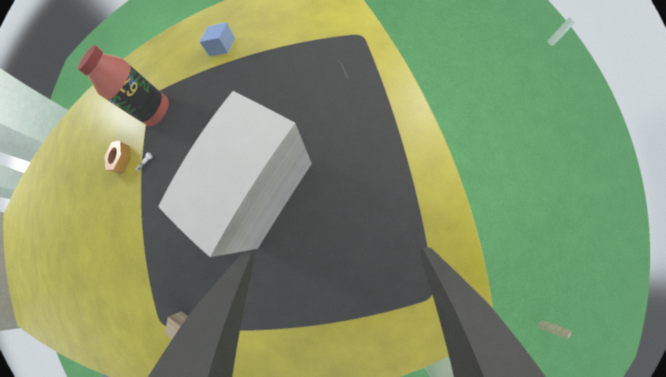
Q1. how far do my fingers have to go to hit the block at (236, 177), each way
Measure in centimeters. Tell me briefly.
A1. The move is 5.8 cm left, 4.2 cm up and 1.9 cm forward.

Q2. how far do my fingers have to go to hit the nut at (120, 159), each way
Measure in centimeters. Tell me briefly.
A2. The move is 27.4 cm left, 2.8 cm up and 11.0 cm forward.

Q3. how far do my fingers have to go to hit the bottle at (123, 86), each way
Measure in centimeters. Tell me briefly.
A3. The move is 22.1 cm left, 11.4 cm up and 9.9 cm forward.

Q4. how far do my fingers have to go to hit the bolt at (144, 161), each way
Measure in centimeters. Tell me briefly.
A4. The move is 23.1 cm left, 2.0 cm up and 11.4 cm forward.

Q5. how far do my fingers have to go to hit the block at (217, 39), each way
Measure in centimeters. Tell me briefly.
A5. The move is 13.9 cm left, 14.7 cm up and 18.9 cm forward.

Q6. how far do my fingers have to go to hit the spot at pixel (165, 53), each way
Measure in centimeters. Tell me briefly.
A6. The move is 26.6 cm left, 15.7 cm up and 24.3 cm forward.

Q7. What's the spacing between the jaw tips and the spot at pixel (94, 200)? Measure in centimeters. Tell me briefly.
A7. The fingertips are 37.5 cm from the spot at pixel (94, 200).

